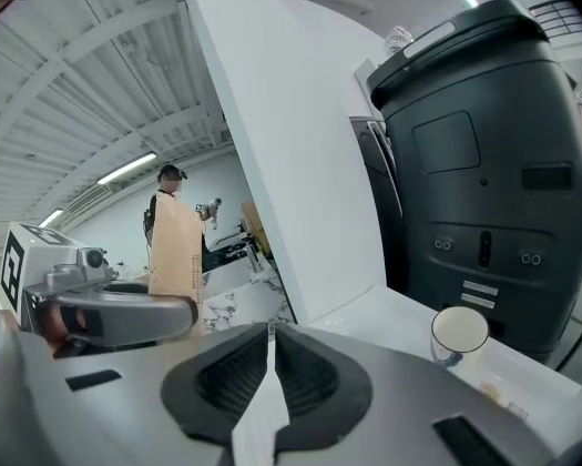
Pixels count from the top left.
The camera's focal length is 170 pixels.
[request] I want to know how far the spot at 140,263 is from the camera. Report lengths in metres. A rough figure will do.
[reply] 2.83
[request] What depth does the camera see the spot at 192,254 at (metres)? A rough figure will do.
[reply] 0.10
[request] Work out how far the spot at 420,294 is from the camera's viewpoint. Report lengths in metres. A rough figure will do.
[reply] 0.48
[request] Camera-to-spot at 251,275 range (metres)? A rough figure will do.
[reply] 0.82
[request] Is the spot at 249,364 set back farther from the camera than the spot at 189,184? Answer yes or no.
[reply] No
